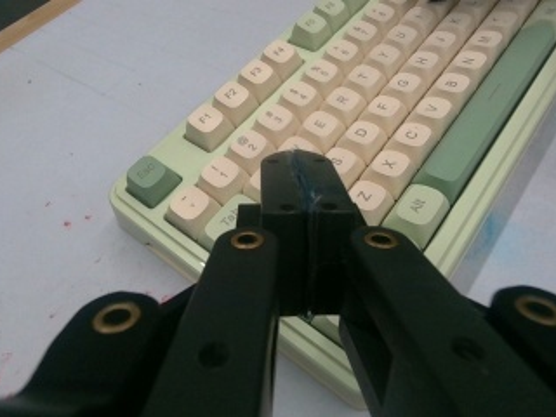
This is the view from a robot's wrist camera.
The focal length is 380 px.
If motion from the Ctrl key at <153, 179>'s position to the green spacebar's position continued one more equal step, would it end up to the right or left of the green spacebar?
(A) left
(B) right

(B) right

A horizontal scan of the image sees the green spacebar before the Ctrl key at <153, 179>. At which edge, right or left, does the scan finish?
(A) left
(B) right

(A) left

